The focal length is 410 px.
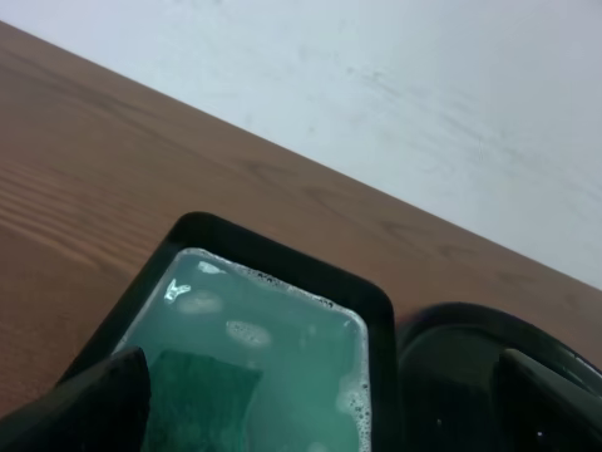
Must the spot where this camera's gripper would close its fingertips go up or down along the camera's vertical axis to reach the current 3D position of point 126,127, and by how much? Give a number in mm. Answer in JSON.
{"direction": "up", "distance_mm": 147}

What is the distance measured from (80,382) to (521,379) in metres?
0.085

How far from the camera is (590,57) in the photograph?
52.2cm

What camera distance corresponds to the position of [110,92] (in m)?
0.529

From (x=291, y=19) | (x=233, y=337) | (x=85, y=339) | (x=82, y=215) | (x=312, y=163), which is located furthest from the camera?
(x=312, y=163)

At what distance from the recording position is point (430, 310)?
1.308 ft

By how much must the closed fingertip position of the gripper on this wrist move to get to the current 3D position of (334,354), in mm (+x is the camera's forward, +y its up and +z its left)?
(225, -67, -22)

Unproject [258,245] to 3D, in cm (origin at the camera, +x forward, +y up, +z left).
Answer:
(34.6, -1.6, 3.5)

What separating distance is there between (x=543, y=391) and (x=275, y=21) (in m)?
0.549

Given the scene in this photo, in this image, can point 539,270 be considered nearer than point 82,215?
No

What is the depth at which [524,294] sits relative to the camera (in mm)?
566

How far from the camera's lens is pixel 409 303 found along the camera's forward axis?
43.5 centimetres

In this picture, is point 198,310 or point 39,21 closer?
point 198,310

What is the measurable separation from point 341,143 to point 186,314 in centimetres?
38.8

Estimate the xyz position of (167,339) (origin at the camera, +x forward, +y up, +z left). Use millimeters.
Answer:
(273, -75, 88)

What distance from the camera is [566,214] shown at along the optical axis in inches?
25.07

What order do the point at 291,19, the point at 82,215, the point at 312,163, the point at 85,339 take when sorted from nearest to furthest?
the point at 85,339 → the point at 82,215 → the point at 291,19 → the point at 312,163

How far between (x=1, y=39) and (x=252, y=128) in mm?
320

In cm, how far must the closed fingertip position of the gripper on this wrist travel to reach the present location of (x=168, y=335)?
20.6

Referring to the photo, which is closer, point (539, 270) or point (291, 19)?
point (291, 19)

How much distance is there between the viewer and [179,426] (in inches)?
8.33

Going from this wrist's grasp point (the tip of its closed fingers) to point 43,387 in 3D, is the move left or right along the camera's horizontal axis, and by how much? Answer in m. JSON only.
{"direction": "left", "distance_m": 0.144}

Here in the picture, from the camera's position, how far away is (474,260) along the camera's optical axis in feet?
1.912

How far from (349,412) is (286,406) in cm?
4.7

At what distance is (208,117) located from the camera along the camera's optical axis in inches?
23.12

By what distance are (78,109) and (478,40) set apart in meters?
0.498

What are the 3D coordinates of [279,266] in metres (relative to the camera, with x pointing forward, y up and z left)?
(0.350, -0.035, 0.018)
